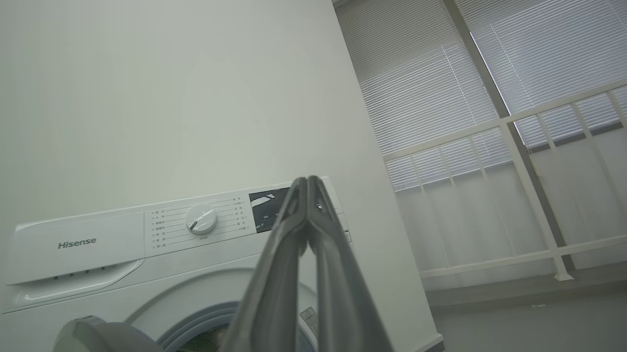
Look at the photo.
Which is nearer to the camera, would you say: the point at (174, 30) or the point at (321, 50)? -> the point at (174, 30)
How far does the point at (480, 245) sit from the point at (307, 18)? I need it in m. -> 1.9 m
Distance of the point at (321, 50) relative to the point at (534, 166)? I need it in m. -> 1.6 m
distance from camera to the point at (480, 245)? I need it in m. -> 1.7 m
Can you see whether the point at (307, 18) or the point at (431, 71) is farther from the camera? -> the point at (431, 71)
